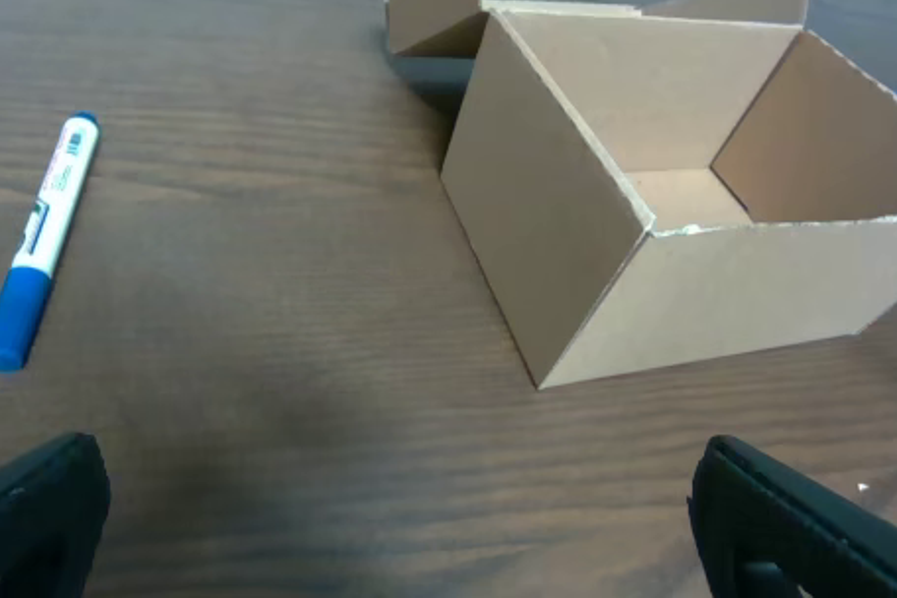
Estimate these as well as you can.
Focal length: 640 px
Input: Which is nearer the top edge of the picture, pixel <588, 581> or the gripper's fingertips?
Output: the gripper's fingertips
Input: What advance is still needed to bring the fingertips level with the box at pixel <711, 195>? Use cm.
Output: 29
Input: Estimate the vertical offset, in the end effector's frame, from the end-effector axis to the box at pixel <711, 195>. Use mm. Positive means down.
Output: 71
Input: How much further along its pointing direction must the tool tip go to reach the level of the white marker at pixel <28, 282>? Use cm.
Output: 14
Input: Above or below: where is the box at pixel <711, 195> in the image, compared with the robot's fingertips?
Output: above
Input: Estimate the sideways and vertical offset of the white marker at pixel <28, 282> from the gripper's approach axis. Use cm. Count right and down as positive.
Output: (-14, 5)
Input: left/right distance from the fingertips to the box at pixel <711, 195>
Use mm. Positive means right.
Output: 193
